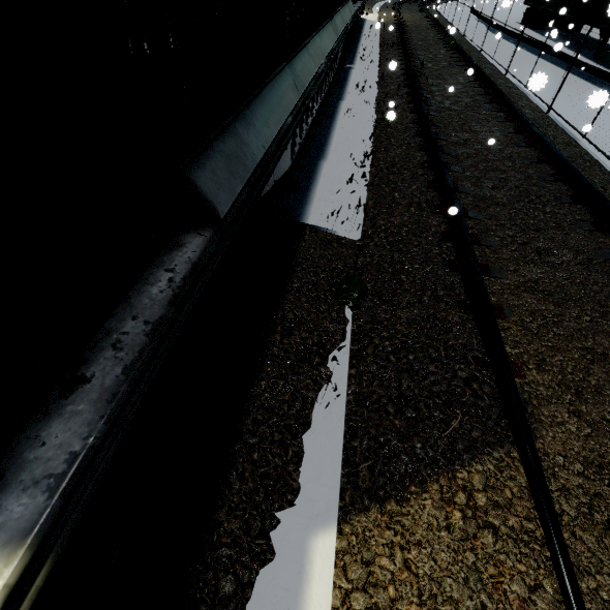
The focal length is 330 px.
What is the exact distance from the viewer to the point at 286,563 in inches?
78.1

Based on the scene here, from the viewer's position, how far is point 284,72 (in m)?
2.89

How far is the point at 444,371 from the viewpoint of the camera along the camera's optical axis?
278 cm

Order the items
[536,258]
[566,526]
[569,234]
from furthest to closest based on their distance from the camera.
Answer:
[569,234], [536,258], [566,526]

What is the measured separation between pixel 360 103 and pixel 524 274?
558 cm

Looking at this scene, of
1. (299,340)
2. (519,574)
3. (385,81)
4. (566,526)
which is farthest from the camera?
(385,81)

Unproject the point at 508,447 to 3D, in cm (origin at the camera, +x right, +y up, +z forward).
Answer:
(143, -100, 234)

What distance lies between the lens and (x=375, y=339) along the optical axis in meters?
3.10

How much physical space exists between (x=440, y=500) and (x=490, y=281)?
2.42 metres

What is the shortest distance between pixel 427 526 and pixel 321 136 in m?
6.24

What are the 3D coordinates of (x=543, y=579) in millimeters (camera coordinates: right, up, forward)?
(1311, -1511, 1835)

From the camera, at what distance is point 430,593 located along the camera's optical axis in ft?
5.93

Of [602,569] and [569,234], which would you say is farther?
[569,234]

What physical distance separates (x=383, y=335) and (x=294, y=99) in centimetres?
226

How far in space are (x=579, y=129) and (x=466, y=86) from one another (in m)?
3.30

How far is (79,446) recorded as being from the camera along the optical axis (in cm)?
87

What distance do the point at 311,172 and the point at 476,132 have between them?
411cm

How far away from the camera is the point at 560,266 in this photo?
3892mm

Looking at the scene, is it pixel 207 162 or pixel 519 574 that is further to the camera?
pixel 519 574

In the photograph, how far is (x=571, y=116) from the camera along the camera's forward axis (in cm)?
843

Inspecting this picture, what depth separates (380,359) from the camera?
9.63ft

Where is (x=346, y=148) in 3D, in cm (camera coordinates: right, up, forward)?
(76, 286, 605)
